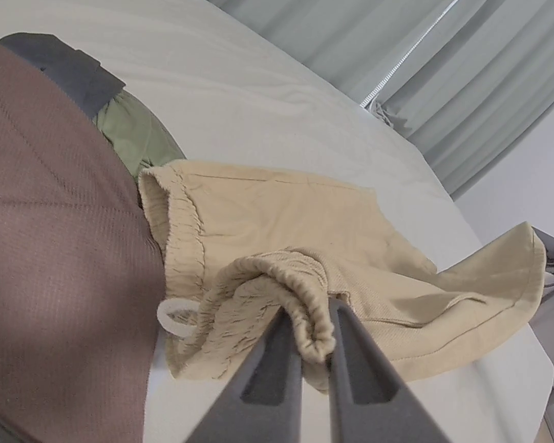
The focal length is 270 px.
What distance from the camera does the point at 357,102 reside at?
1.257 meters

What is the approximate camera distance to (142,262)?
6.62 inches

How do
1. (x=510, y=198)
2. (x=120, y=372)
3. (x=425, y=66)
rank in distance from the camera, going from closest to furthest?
(x=120, y=372)
(x=425, y=66)
(x=510, y=198)

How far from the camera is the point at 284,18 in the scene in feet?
2.929

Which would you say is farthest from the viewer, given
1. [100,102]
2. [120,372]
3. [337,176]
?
[337,176]

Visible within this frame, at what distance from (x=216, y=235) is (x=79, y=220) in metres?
0.100

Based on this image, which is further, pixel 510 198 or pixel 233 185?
pixel 510 198

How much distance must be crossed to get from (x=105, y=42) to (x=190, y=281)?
1.226 feet

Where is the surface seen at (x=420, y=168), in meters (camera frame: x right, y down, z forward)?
(0.698, -0.239, 1.163)

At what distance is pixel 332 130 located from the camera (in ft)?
2.235

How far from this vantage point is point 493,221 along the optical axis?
170.3 centimetres

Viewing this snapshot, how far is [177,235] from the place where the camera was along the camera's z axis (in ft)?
0.627

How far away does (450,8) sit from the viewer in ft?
2.707

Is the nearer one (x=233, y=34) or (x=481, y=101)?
(x=233, y=34)

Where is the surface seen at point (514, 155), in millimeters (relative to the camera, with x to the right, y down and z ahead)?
(1856, -428, 1546)

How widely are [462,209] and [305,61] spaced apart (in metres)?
1.783

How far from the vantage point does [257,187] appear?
32.3cm

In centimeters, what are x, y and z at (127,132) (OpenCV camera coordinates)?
(-13.8, -7.5, 21.7)

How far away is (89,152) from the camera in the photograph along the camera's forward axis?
0.585 ft

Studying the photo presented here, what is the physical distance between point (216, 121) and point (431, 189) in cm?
101.6

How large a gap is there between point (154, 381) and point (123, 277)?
79mm

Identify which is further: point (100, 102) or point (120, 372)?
point (100, 102)

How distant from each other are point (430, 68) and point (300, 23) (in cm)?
74.7
